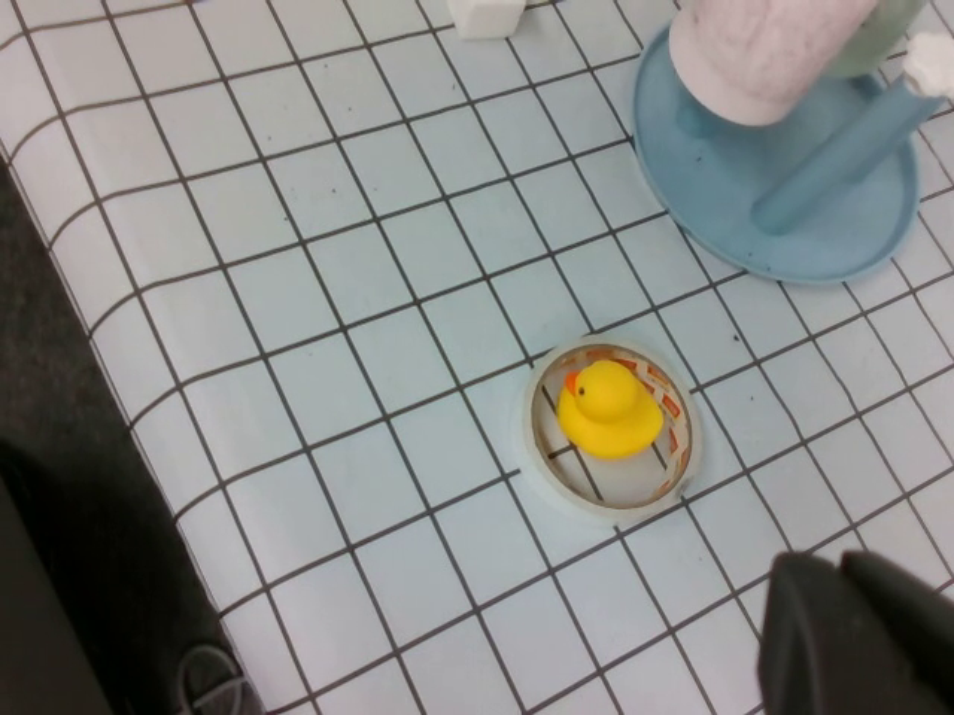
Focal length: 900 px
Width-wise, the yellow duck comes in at four centimetres.
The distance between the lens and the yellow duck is forty-one centimetres.
